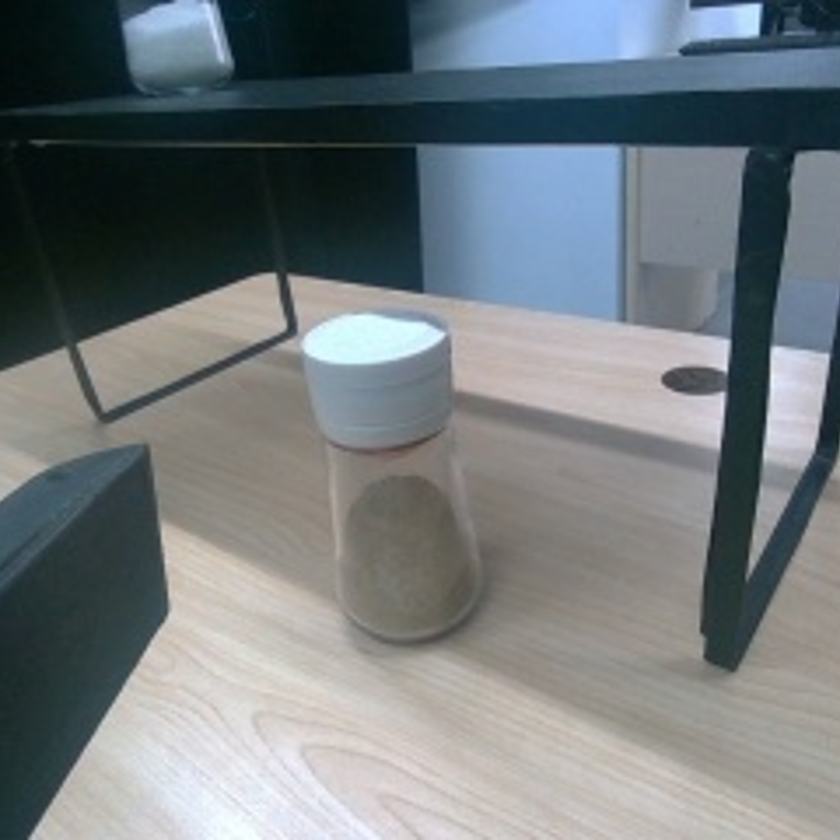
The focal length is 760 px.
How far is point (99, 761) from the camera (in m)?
0.34
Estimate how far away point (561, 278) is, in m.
1.93
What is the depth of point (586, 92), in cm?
28.1
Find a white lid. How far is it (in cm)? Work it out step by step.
Position in the image: (379, 383)
Edge pixels: (309, 379), (449, 379)
Apparent span = 449 - 309 = 140 px
Physical span: about 6.1 cm
Depth = focal length * physical span / apparent span = 760 * 6.1 / 140 = 33.1 cm
